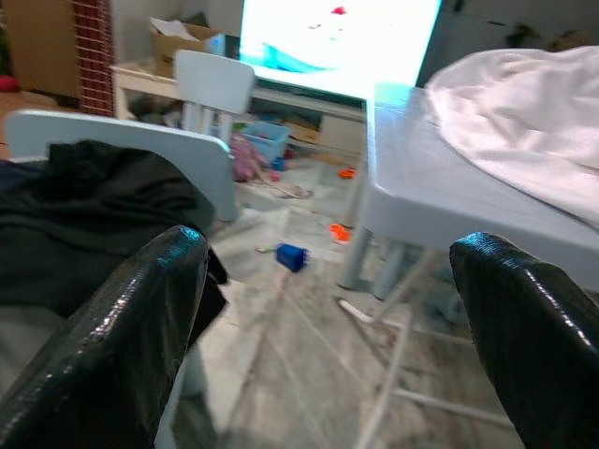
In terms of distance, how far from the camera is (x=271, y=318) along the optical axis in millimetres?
1258

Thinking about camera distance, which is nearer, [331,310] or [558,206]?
[558,206]

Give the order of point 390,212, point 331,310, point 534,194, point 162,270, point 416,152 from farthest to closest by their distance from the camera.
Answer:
point 331,310 > point 416,152 > point 534,194 > point 390,212 > point 162,270

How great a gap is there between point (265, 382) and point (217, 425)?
0.17 meters

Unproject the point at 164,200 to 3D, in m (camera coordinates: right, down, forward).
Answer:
(-0.211, -0.030, 0.573)

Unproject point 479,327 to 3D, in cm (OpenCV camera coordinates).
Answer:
(4.3, 2.6, 9.0)

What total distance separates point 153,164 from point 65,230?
0.22 metres

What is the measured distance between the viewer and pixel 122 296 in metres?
0.07

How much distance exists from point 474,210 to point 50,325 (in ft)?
1.50

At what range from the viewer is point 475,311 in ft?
0.30

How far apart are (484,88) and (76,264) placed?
68.5cm

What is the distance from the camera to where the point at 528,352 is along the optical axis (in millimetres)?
71

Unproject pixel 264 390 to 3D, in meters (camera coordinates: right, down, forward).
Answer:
(-0.104, 0.474, 1.035)

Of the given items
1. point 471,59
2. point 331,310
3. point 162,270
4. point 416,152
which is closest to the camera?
point 162,270

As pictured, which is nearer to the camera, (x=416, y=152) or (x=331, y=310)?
(x=416, y=152)

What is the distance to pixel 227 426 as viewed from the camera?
0.93 meters

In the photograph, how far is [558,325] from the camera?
64 millimetres

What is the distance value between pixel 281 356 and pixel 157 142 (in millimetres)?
749

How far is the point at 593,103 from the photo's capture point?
0.49 metres

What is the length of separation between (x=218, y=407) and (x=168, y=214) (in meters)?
0.66

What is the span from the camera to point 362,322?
132.9 cm

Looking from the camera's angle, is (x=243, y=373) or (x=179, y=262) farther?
(x=243, y=373)

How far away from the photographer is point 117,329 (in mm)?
60
